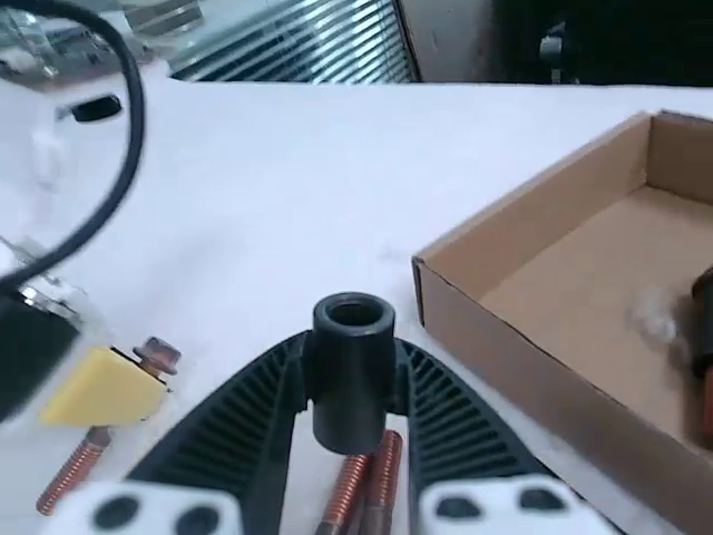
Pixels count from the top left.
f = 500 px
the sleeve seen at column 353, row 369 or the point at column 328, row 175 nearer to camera the sleeve seen at column 353, row 369
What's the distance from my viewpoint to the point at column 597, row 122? 35.5cm
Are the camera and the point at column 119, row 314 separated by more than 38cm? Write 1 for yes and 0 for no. 0
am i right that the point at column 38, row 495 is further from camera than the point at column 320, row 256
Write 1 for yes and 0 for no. 0
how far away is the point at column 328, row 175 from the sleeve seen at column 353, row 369 27.2cm
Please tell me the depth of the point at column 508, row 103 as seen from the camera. 40.3cm
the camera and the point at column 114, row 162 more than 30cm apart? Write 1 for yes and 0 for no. 1
